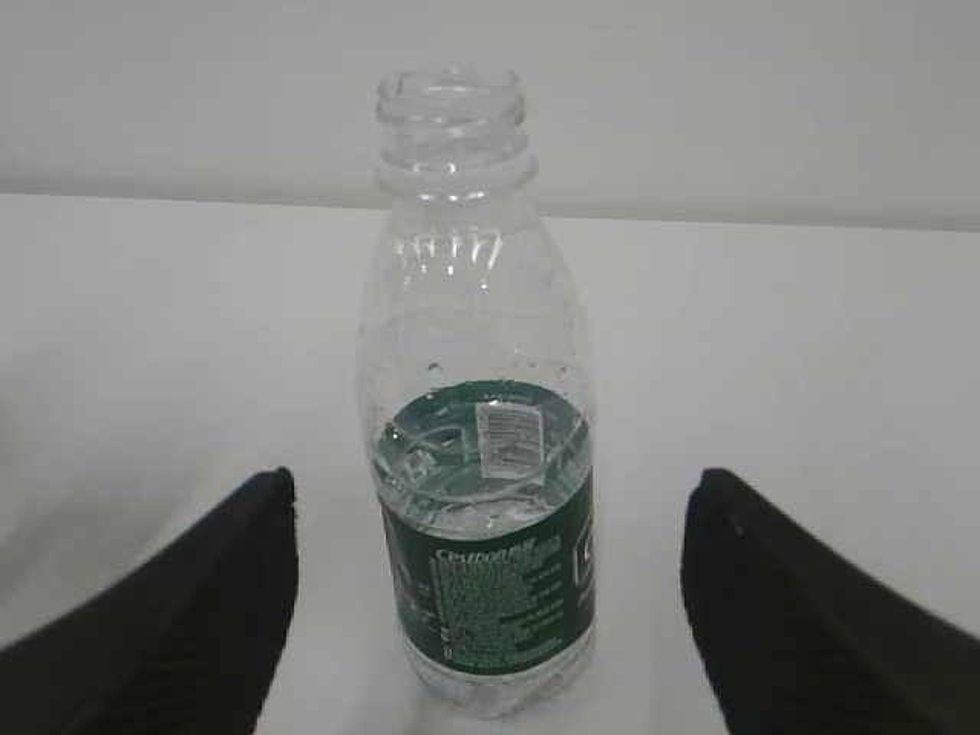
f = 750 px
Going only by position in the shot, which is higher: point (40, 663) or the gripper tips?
the gripper tips

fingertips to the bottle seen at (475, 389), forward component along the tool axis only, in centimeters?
6.0

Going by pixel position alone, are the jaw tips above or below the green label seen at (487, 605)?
above

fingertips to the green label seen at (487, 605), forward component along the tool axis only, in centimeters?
4.5

